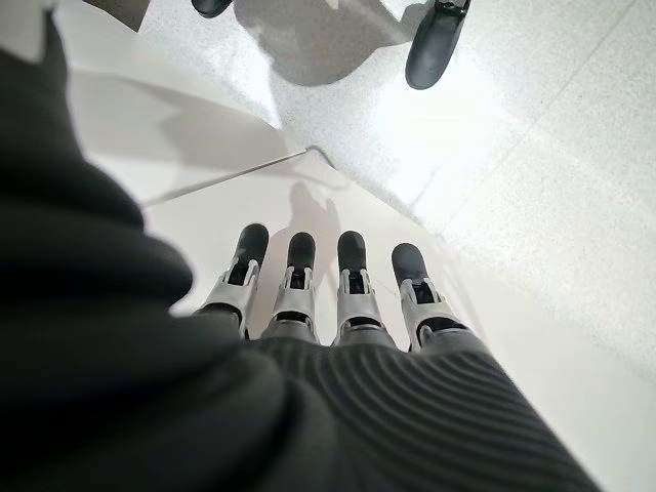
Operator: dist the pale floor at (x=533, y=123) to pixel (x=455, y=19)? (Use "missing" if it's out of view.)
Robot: 20.9 centimetres
